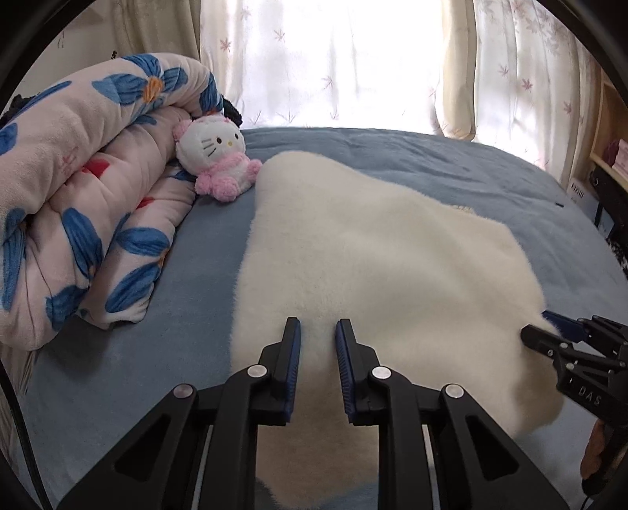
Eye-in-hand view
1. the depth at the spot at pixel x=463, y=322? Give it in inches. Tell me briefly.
Approximately 5.9 in.
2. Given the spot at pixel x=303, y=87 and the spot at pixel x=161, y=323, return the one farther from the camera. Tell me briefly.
My answer is the spot at pixel x=303, y=87.
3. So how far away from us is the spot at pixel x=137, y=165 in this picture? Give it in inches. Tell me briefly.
The depth is 11.0 in.
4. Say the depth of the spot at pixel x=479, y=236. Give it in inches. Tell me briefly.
Maybe 8.4 in.
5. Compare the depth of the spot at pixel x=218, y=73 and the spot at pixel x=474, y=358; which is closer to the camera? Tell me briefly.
That's the spot at pixel x=474, y=358.
